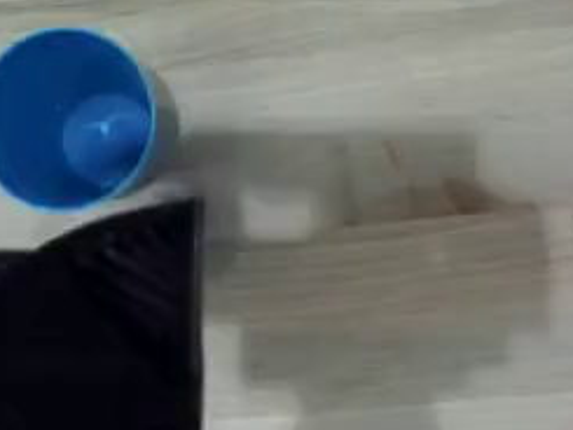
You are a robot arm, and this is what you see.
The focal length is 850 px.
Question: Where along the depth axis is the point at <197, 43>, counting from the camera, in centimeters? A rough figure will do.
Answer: 44 centimeters

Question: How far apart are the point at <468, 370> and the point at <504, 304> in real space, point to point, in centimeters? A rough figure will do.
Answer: 4 centimeters

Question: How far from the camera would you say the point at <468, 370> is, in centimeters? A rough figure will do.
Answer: 44 centimeters

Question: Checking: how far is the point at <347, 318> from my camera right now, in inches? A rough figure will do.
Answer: 17 inches

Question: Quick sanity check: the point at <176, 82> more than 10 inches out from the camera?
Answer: yes

